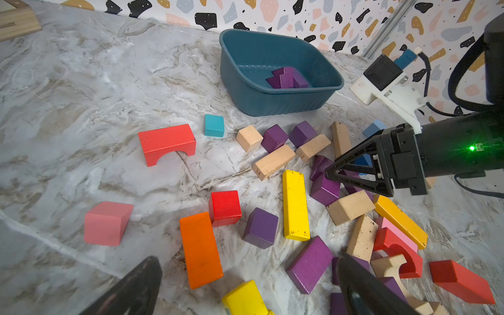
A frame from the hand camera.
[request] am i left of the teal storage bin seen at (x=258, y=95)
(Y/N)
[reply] Y
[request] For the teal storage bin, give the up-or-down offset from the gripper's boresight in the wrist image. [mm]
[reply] up: 49 millimetres
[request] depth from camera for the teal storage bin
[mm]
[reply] 274 millimetres
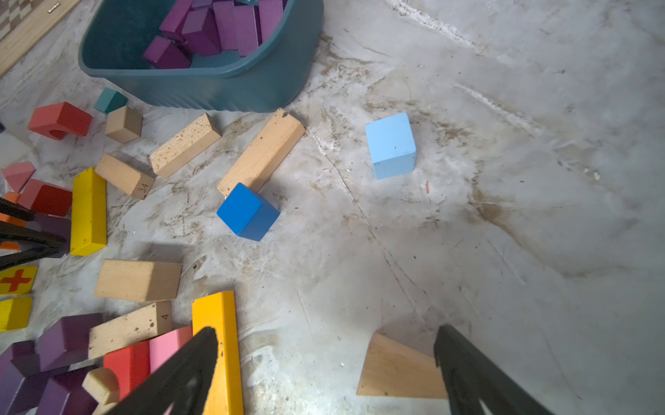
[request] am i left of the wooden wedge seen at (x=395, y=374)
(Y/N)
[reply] Y
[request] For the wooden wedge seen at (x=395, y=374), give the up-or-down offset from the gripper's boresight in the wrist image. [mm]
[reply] down: 41 millimetres
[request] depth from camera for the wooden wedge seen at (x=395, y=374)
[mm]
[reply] 122 millimetres
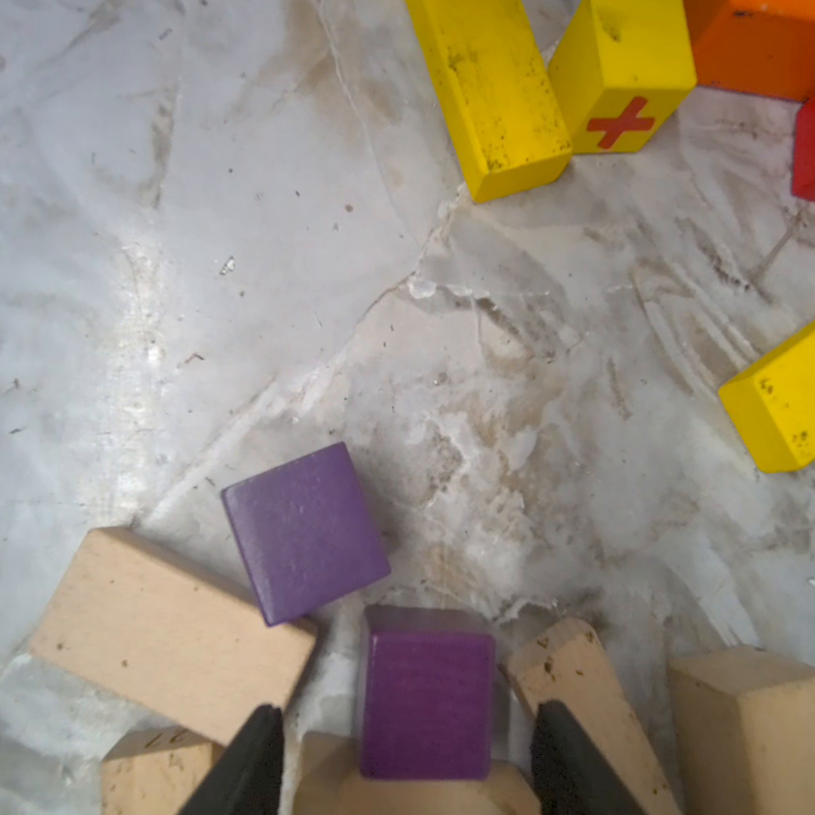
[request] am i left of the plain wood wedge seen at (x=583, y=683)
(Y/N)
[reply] Y
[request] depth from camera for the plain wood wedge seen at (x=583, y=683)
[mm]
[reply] 134 millimetres
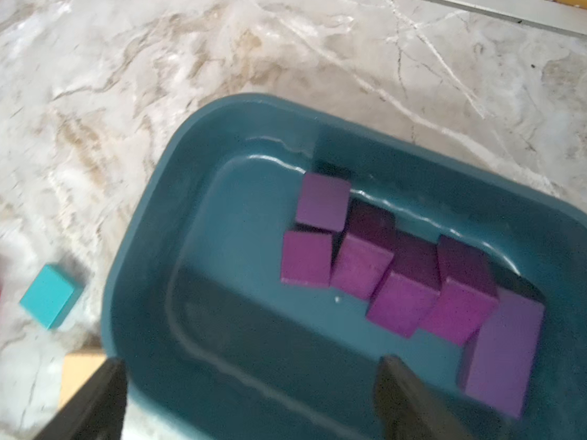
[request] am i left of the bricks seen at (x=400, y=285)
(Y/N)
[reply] Y
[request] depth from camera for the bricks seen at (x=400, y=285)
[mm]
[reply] 204 millimetres
